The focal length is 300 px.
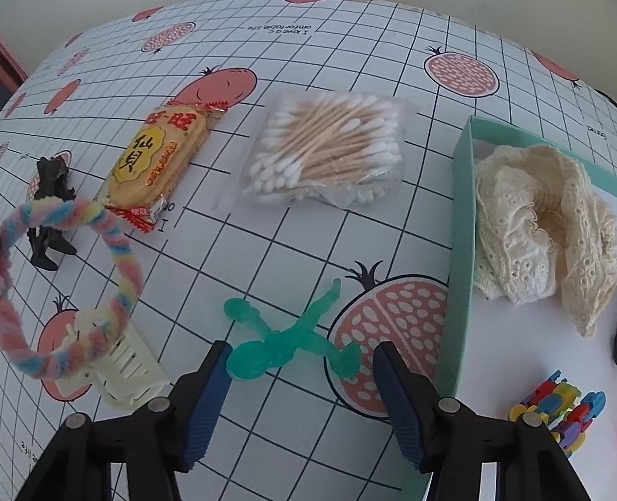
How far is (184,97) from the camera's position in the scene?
203 millimetres

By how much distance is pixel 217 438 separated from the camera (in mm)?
114

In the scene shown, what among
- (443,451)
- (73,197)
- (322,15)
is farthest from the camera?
(322,15)

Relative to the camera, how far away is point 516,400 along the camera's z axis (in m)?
0.103

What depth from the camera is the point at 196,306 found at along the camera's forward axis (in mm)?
139

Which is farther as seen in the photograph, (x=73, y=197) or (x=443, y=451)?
(x=73, y=197)

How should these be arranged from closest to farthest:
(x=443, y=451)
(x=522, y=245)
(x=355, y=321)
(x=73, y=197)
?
(x=443, y=451), (x=522, y=245), (x=355, y=321), (x=73, y=197)

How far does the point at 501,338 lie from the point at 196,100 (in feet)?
0.816

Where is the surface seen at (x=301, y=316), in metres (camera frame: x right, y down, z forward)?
(-0.003, 0.029, 0.132)

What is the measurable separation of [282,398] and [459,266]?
9.5cm

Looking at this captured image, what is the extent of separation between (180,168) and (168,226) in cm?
3.6

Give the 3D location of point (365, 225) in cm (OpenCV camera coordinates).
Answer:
(2.8, -1.3, 14.5)

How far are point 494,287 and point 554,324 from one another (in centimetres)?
5.5

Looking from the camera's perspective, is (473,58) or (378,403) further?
(473,58)

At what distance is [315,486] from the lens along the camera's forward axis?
0.102 metres

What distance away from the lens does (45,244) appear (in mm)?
148

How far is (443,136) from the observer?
162 mm

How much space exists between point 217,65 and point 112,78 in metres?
0.152

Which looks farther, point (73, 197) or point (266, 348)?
point (73, 197)

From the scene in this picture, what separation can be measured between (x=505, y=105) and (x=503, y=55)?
0.091 m

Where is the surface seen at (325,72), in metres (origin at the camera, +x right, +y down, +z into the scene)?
(0.013, -0.132, 0.194)

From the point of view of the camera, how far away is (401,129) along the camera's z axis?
5.49 inches

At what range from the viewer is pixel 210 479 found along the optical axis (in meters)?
0.106
